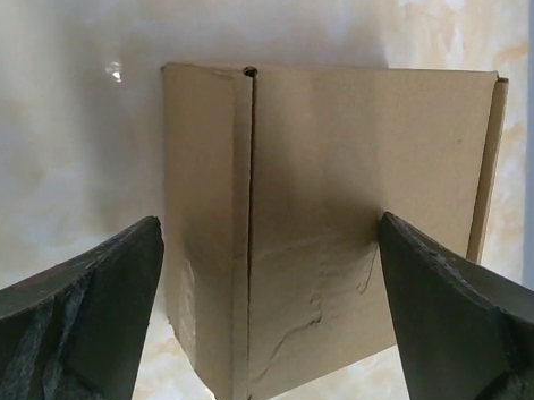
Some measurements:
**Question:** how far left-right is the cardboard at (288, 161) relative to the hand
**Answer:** Right by 0.5 centimeters

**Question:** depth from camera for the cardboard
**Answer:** Around 12.2 centimeters

